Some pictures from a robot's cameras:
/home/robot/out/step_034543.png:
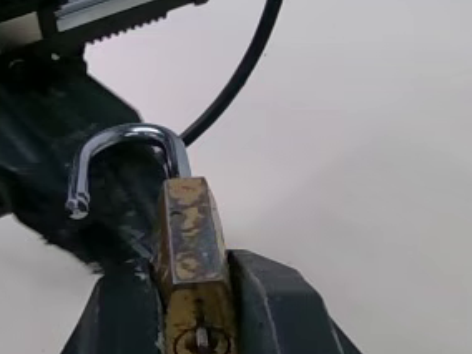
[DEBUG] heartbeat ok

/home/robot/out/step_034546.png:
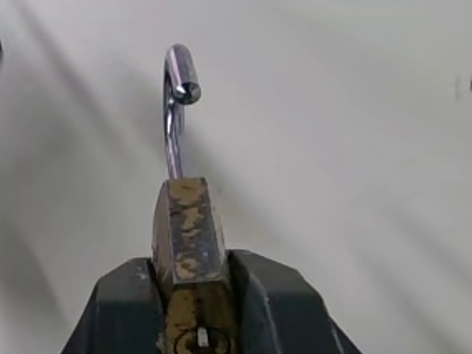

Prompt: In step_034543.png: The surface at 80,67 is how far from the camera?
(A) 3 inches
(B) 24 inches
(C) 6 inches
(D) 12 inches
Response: (C) 6 inches

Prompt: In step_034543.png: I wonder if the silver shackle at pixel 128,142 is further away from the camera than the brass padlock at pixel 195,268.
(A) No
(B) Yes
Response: (B) Yes

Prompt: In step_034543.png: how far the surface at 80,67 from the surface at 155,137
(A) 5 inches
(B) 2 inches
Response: (B) 2 inches

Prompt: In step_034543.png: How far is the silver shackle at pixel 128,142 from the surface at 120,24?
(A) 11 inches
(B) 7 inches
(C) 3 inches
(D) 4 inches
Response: (C) 3 inches

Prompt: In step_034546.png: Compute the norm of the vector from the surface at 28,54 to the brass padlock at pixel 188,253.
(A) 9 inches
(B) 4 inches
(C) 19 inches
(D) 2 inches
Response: (A) 9 inches

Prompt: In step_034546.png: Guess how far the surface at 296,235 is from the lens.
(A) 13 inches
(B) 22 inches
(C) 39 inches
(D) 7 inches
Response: (D) 7 inches

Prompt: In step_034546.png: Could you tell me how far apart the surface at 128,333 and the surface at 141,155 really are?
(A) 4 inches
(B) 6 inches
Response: (B) 6 inches

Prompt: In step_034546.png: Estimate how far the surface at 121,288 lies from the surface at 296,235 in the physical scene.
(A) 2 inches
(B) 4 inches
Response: (B) 4 inches

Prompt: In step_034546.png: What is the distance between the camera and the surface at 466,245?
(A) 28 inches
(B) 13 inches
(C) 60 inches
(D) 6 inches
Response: (D) 6 inches

